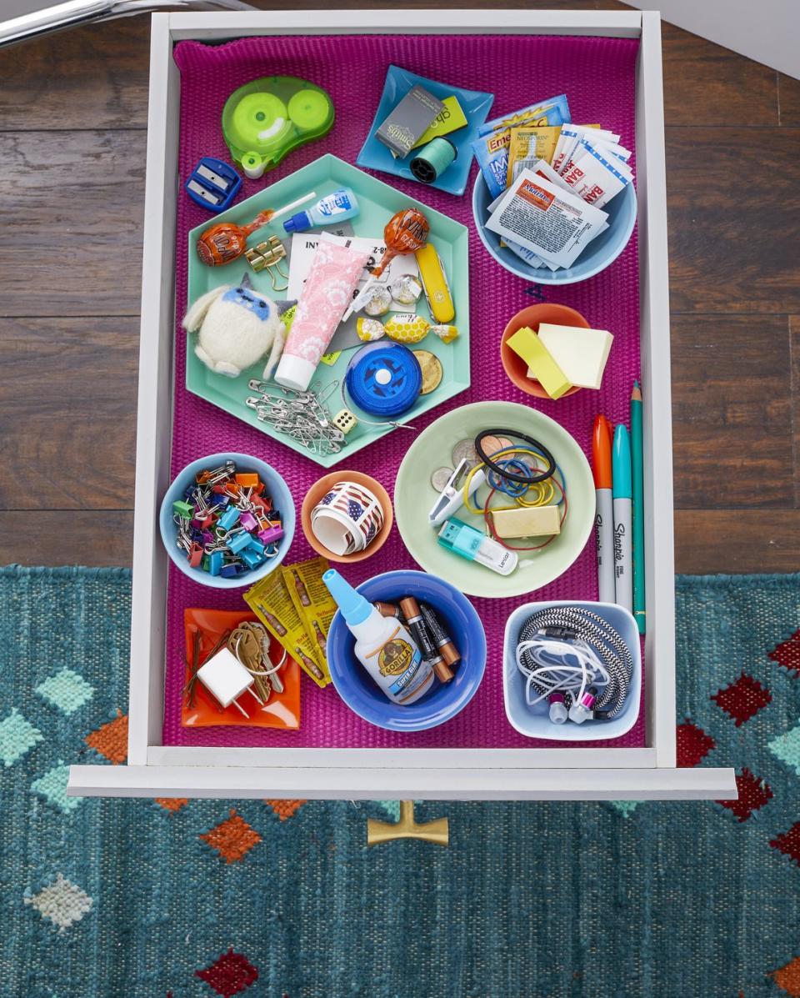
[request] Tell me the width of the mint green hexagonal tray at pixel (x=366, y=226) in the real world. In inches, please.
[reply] 8.0
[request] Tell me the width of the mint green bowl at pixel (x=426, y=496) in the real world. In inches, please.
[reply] 5.7
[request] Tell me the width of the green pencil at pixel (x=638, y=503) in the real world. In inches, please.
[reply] 0.3
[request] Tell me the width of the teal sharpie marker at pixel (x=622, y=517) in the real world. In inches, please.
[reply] 0.5
